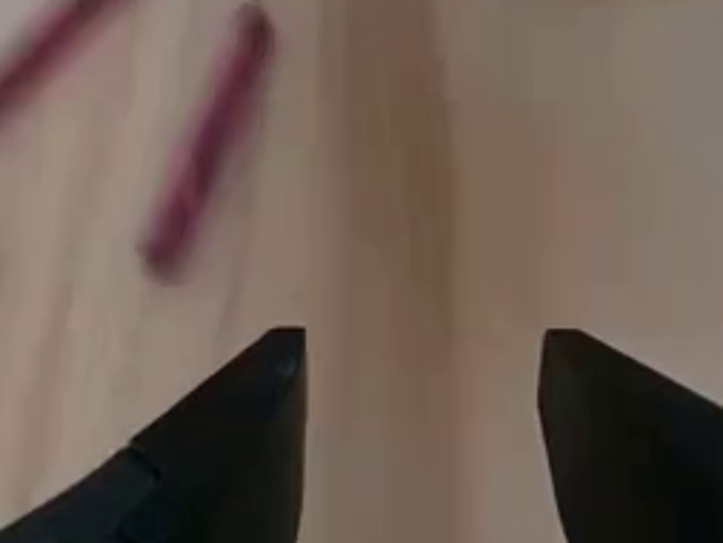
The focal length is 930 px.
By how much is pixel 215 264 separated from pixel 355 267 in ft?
0.106

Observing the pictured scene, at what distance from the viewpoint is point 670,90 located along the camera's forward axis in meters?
0.219

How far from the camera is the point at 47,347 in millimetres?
206

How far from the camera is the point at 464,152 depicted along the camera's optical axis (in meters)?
0.218

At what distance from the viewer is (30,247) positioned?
220 millimetres

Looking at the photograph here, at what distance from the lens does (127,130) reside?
234 millimetres

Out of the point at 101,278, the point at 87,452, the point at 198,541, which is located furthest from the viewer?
the point at 101,278

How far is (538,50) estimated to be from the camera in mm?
230

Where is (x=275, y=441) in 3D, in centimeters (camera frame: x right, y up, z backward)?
(-0.7, -1.4, -8.0)

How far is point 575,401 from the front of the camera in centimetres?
9.5

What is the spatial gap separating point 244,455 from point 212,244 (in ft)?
0.477

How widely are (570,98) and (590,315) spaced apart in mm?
58

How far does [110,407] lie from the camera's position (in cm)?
19.6

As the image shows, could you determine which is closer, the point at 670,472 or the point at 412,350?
the point at 670,472

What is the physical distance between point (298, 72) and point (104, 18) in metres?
0.063

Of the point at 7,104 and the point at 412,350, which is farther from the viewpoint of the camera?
the point at 7,104

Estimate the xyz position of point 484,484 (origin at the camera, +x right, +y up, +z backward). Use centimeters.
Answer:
(2.3, -4.0, -17.9)

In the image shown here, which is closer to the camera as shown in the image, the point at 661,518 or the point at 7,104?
the point at 661,518

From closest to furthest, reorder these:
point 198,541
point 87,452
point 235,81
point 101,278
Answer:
1. point 198,541
2. point 87,452
3. point 101,278
4. point 235,81

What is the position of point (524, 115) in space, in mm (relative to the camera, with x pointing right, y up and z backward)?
(39, 38, -221)

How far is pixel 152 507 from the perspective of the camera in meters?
0.064

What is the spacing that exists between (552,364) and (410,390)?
0.087 metres
